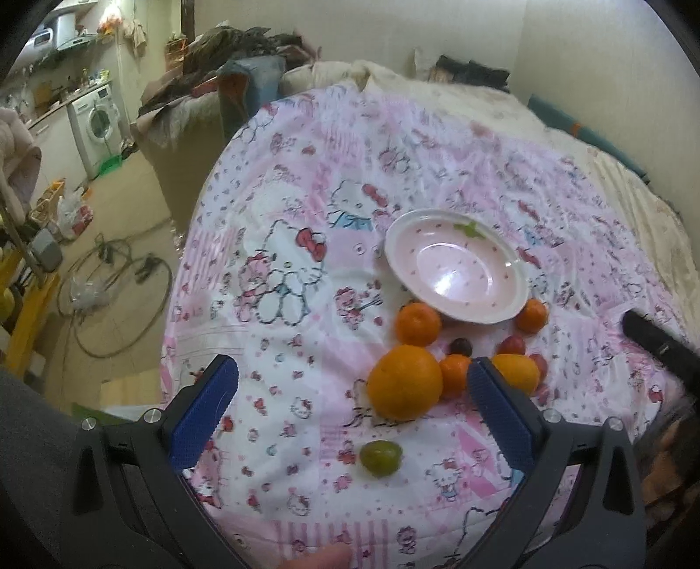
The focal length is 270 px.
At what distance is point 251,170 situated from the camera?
0.40 metres

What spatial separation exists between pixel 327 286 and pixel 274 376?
116mm

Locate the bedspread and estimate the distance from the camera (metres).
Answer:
(306, 219), 0.334 metres

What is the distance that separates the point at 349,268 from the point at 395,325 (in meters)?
0.09

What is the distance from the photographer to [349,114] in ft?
1.96

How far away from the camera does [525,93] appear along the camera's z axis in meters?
1.12

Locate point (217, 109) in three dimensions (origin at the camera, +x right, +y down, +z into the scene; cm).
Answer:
(-35.2, -45.2, 53.8)

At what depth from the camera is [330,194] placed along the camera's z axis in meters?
0.39

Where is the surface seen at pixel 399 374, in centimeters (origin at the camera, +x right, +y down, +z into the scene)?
(3.6, 7.0, 19.3)

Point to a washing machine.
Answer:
[99,121]

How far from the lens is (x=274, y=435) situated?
0.18 meters

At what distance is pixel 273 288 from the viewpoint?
0.861 ft

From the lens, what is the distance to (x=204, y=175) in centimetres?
69.4

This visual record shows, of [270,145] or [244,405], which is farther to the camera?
[270,145]

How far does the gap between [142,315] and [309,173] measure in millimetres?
831

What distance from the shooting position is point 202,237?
33.2cm

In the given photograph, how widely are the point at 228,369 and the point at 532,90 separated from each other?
6.520ft

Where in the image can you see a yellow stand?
[26,315]

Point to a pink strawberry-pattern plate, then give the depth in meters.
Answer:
[460,272], 0.337 meters

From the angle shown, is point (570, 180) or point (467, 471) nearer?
point (467, 471)

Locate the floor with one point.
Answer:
(114, 289)

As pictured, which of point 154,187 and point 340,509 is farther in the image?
point 154,187

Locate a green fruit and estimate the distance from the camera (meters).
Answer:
(381,456), 0.163 meters
